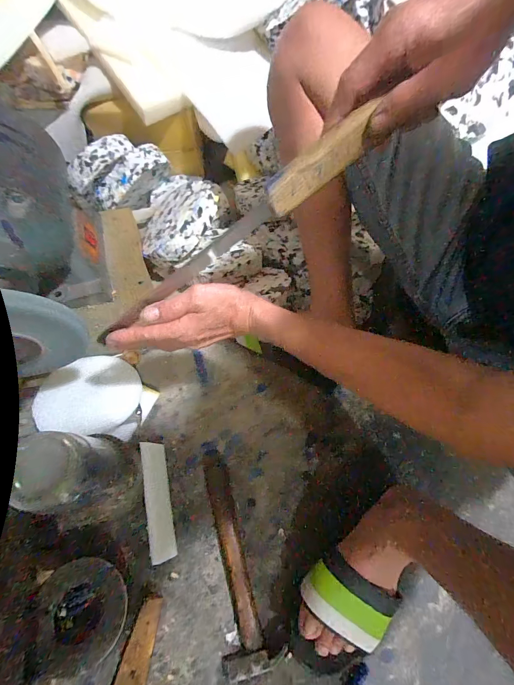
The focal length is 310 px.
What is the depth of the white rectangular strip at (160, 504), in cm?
44.8
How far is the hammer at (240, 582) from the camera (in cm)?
42.0
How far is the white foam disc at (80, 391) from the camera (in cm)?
48.0
